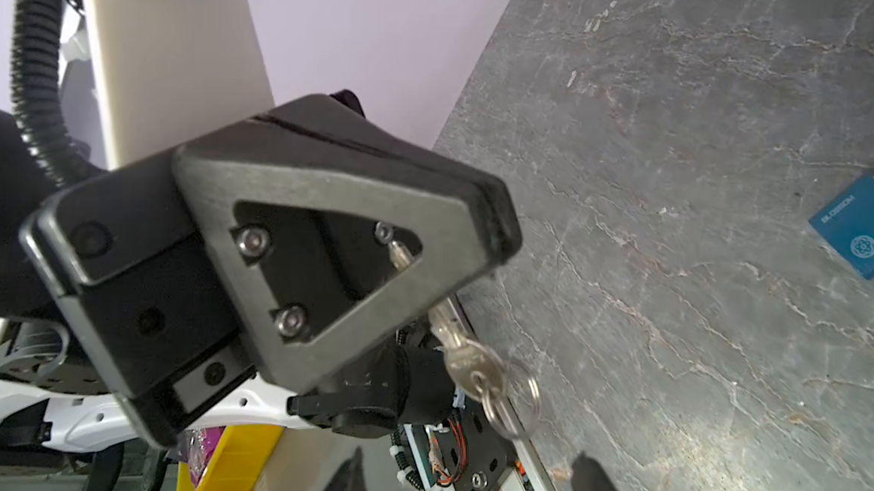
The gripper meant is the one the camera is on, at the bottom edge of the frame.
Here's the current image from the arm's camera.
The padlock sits 25 cm from the gripper's fingertips.
